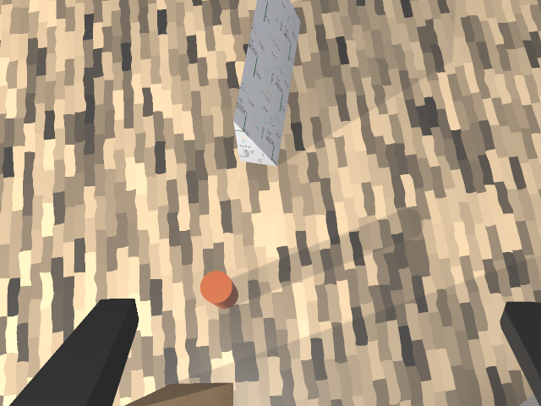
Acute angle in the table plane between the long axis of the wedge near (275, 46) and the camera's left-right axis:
81°
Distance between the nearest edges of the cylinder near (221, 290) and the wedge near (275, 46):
4.1 in
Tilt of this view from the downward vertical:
16°
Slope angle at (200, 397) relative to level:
73°
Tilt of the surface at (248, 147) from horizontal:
90°
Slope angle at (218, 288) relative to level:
0°
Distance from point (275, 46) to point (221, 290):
8.2 in
